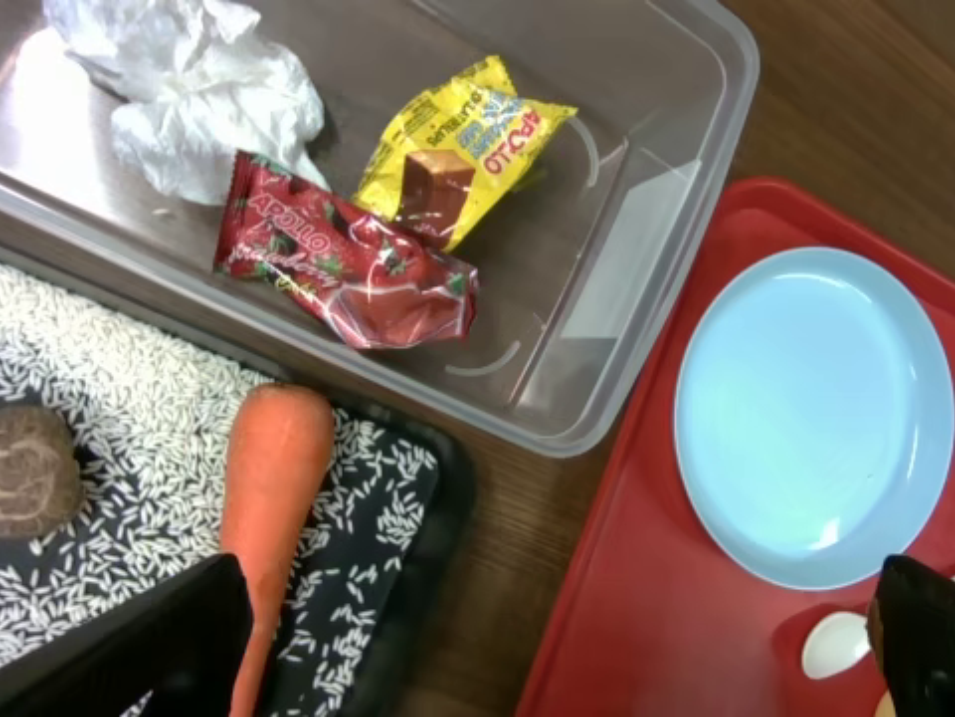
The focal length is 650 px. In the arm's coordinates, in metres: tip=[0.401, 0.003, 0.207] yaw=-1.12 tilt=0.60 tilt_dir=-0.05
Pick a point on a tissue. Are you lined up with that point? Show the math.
Tissue: at (213, 82)
Spot straight below the gripper: (418, 457)
Error right in the image ≈ -0.085 m
Error up in the image ≈ 0.148 m
Image right, in the arm's axes = (cos(yaw), sin(yaw)) = (cos(-1.12), sin(-1.12)) = (0.436, -0.900)
Image up, in the arm's axes = (-sin(yaw), cos(yaw)) = (0.900, 0.436)
Move = error right × image right + error up × image up = -0.085 × (0.436, -0.900) + 0.148 × (0.900, 0.436) = (0.096, 0.141) m
Target = tip + move = (0.401, 0.003) + (0.096, 0.141) = (0.497, 0.144) m
Distance to move = √(0.096² + 0.141²) = 0.171 m
Lined up (within 0.02 m)? 0.171 ≥ 0.02, so no
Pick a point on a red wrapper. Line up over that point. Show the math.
Red wrapper: at (390, 289)
Spot straight below the gripper: (418, 457)
Error right in the image ≈ -0.017 m
Error up in the image ≈ 0.071 m
Image right, in the arm's axes = (cos(yaw), sin(yaw)) = (cos(-1.12), sin(-1.12)) = (0.436, -0.900)
Image up, in the arm's axes = (-sin(yaw), cos(yaw)) = (0.900, 0.436)
Move = error right × image right + error up × image up = -0.017 × (0.436, -0.900) + 0.071 × (0.900, 0.436) = (0.056, 0.046) m
Target = tip + move = (0.401, 0.003) + (0.056, 0.046) = (0.457, 0.049) m
Distance to move = √(0.056² + 0.046²) = 0.072 m
Lined up to begin with (within 0.02 m)? 0.072 ≥ 0.02, so no
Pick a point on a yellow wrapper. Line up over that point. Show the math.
Yellow wrapper: at (466, 138)
Spot straight below the gripper: (418, 457)
Error right in the image ≈ 0.013 m
Error up in the image ≈ 0.139 m
Image right, in the arm's axes = (cos(yaw), sin(yaw)) = (cos(-1.12), sin(-1.12)) = (0.436, -0.900)
Image up, in the arm's axes = (-sin(yaw), cos(yaw)) = (0.900, 0.436)
Move = error right × image right + error up × image up = 0.013 × (0.436, -0.900) + 0.139 × (0.900, 0.436) = (0.131, 0.049) m
Target = tip + move = (0.401, 0.003) + (0.131, 0.049) = (0.532, 0.052) m
Distance to move = √(0.131² + 0.049²) = 0.140 m
Lined up to begin with (within 0.02 m)? 0.140 ≥ 0.02, so no
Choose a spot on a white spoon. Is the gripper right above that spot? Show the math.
White spoon: at (836, 646)
Spot straight below the gripper: (418, 457)
Error right in the image ≈ 0.230 m
Error up in the image ≈ -0.107 m
Image right, in the arm's axes = (cos(yaw), sin(yaw)) = (cos(-1.12), sin(-1.12)) = (0.436, -0.900)
Image up, in the arm's axes = (-sin(yaw), cos(yaw)) = (0.900, 0.436)
Move = error right × image right + error up × image up = 0.230 × (0.436, -0.900) + (-0.107) × (0.900, 0.436) = (0.004, -0.254) m
Target = tip + move = (0.401, 0.003) + (0.004, -0.254) = (0.405, -0.251) m
Distance to move = √(0.004² + (-0.254)²) = 0.254 m
Lined up (within 0.02 m)? 0.254 ≥ 0.02, so no
